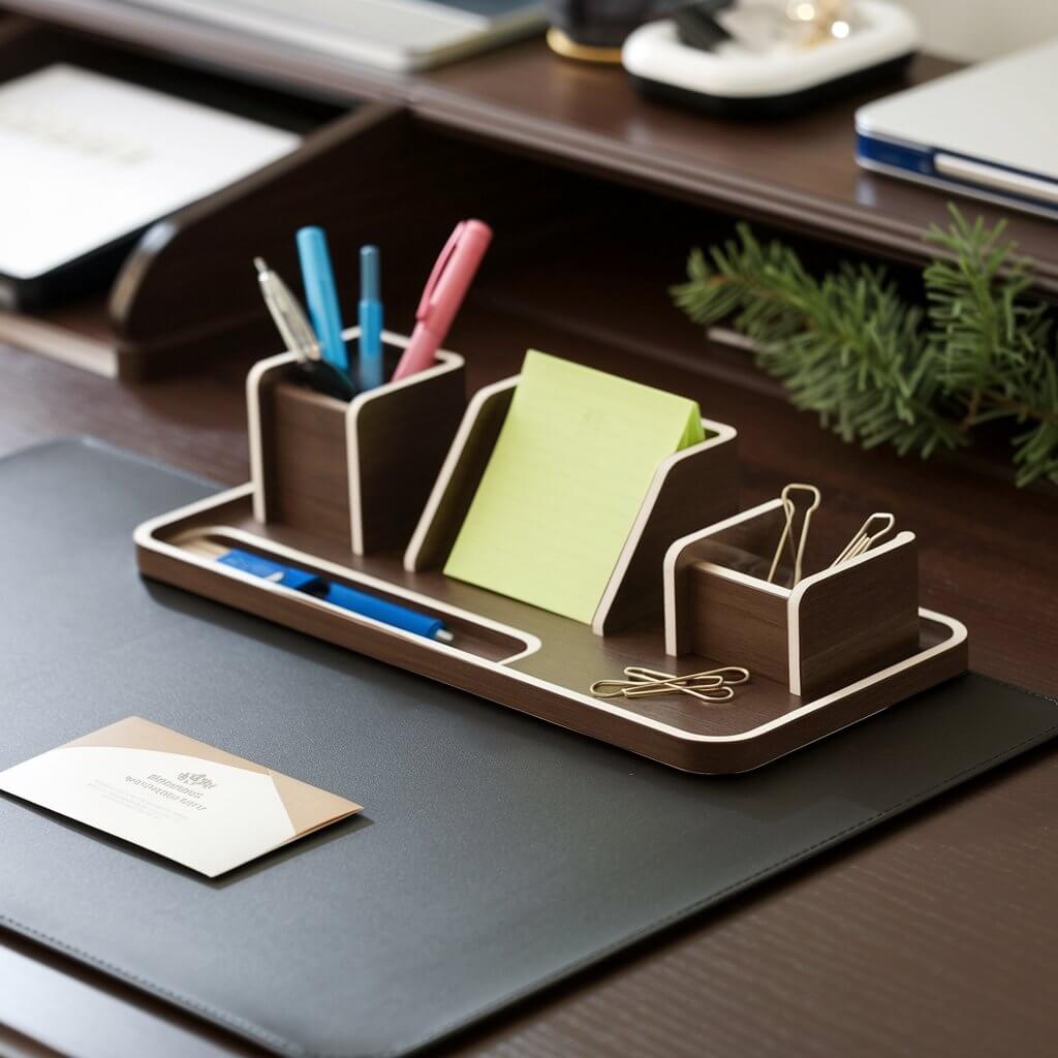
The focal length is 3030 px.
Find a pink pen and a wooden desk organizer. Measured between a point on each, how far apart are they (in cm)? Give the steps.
Pink pen: pixel (443, 294), depth ≈ 124.1 cm
Wooden desk organizer: pixel (529, 645), depth ≈ 115.1 cm
Offset in the image plane ≈ 14.4 cm
Depth offset = 124.1 - 115.1 = 9.0 cm
Total distance = sqrt(offset in the image plane^2 + depth offset^2) = sqrt(14.4^2 + 9.0^2) = 17.0 cm
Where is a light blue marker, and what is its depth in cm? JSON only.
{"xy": [321, 296], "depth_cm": 125.1}
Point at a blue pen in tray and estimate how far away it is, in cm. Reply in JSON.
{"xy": [320, 589], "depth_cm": 119.9}
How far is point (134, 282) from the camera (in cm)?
142.9
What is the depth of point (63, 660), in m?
1.16
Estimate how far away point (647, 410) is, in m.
1.16
